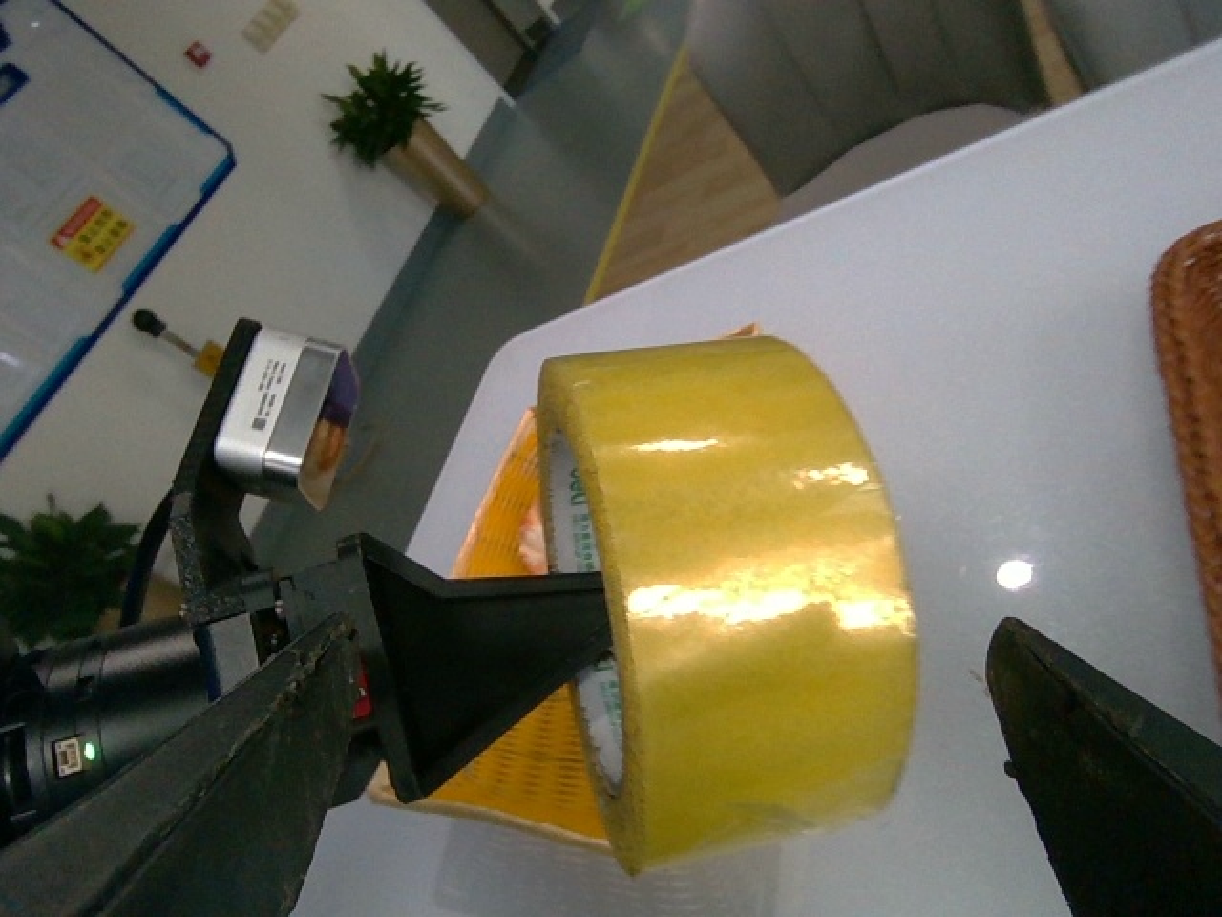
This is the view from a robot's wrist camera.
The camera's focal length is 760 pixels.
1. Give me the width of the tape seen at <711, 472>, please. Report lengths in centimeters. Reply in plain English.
The tape seen at <711, 472> is roughly 4.1 centimetres across.
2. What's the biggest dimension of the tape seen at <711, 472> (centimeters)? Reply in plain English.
The overall length of the tape seen at <711, 472> works out to 7.9 centimetres.
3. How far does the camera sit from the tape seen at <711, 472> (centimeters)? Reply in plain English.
The estimated depth of the tape seen at <711, 472> from the camera is 11.0 centimetres.
